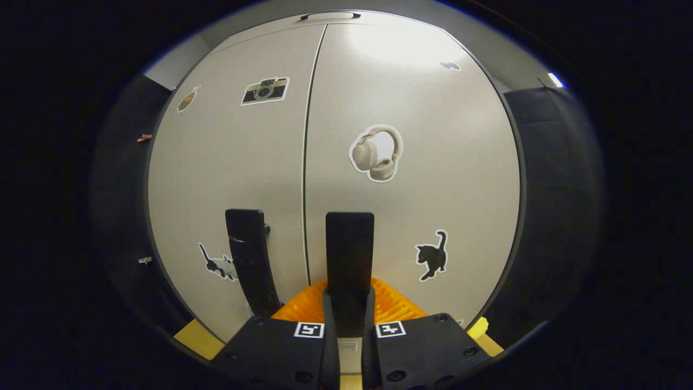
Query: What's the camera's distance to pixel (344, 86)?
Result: 12.9cm
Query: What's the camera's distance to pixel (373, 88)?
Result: 13.2cm
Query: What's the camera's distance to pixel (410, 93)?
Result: 13.6cm
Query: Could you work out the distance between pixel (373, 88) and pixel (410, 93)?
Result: 4.7cm
